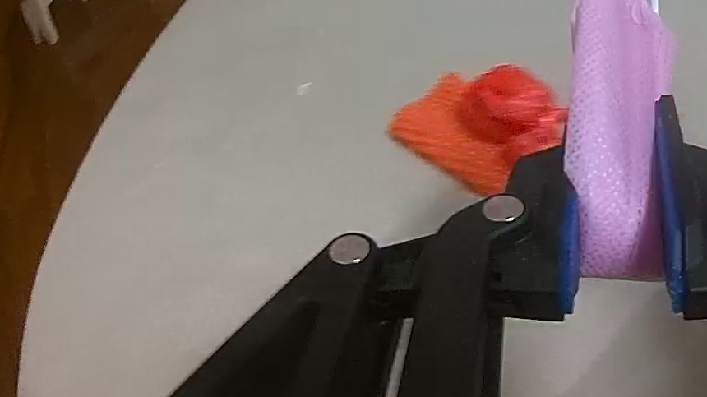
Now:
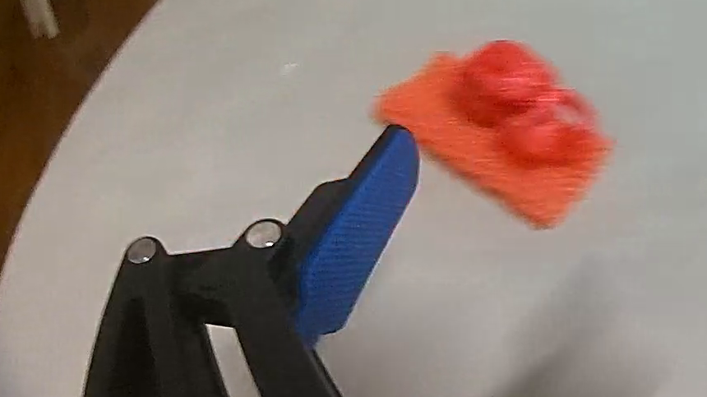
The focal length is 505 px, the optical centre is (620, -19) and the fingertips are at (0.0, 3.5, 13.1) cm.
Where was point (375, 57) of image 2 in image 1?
[386, 77]
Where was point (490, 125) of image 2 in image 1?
[497, 143]
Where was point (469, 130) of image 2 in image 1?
[478, 147]
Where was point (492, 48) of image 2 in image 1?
[496, 72]
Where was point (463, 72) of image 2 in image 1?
[470, 94]
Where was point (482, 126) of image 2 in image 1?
[490, 143]
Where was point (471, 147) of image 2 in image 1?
[480, 162]
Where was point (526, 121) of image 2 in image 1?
[531, 139]
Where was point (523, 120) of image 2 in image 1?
[528, 138]
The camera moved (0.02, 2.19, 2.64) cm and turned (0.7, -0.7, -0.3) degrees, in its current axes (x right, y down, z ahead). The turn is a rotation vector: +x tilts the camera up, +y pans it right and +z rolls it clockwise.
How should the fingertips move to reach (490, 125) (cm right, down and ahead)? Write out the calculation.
Match in image 1: (497, 143)
Lens distortion: too large to triangulate
Depth by eye ≈ 26.9 cm
Right of the camera ≈ -7.3 cm
Down from the camera ≈ 8.0 cm
From the fingertips = (right, down, depth) − fingertips = (-7.3, 8.0, 26.9) − (0.0, 3.5, 13.1) = (-7.3, 4.5, 13.8) cm
Between the fingers? no
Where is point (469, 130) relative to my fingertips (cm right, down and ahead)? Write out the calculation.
Match in image 1: (478, 147)
Lens distortion: too large to triangulate
Depth by eye ≈ 27.1 cm
Right of the camera ≈ -8.6 cm
Down from the camera ≈ 8.5 cm
From the fingertips = (right, down, depth) − fingertips = (-8.6, 8.5, 27.1) − (0.0, 3.5, 13.1) = (-8.6, 5.0, 14.0) cm
Between the fingers? no
